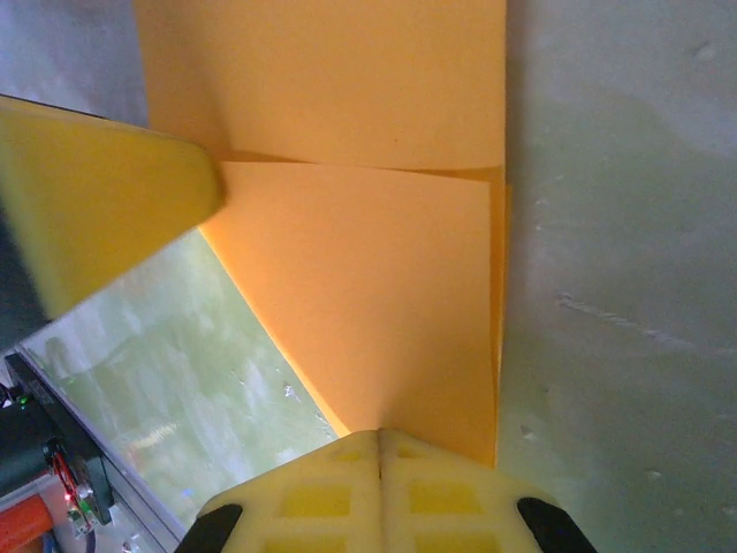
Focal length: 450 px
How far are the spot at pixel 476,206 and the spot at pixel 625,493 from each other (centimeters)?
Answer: 4.6 cm
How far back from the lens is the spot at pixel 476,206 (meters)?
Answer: 0.063 m
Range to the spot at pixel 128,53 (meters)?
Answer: 0.117 m
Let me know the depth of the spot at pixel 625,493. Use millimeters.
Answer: 63 mm
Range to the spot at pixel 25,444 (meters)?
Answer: 0.330 m
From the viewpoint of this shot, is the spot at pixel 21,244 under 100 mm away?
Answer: Yep
